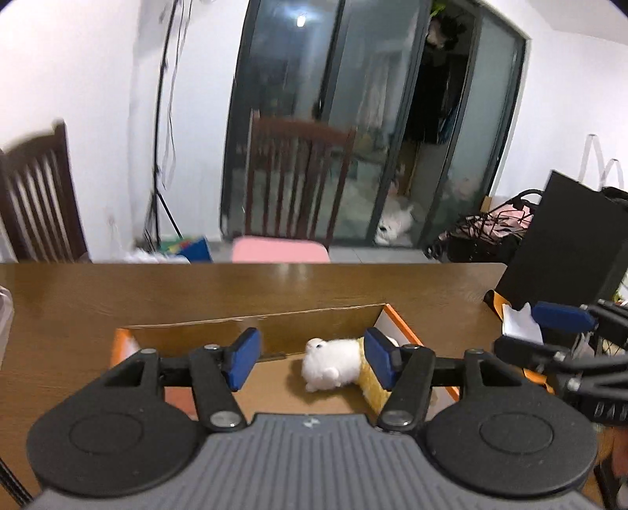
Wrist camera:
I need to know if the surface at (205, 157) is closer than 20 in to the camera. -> no
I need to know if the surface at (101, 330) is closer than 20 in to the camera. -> yes
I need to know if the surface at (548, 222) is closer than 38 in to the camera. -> yes
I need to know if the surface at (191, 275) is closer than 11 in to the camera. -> no
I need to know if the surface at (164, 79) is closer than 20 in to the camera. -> no
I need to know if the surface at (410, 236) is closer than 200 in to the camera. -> yes
